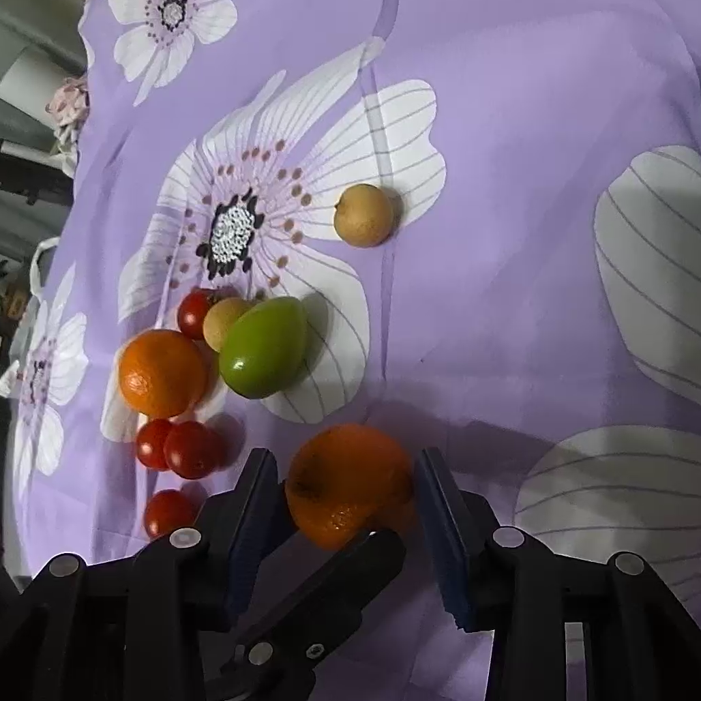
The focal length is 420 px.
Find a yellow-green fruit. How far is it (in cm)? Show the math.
Location: (365, 210)
Edges: (334, 215), (393, 215)
Size in the image = 393 - 334 = 59 px
Actual size ≈ 2.4 cm
Distance from the camera = focal length · actual size / size in the image = 420 · 2.4 / 59 = 17.1 cm
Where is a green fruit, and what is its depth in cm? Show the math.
Location: (262, 352)
Edges: (247, 397), (281, 296)
Size in the image = √((281 - 247)² + (397 - 296)²) = 107 px
Actual size ≈ 4.4 cm
Distance from the camera = focal length · actual size / size in the image = 420 · 4.4 / 107 = 17.3 cm
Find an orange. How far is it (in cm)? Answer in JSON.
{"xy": [160, 367], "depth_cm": 18.6}
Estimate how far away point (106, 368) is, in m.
0.280
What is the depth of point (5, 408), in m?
1.547
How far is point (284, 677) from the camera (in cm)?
7.4
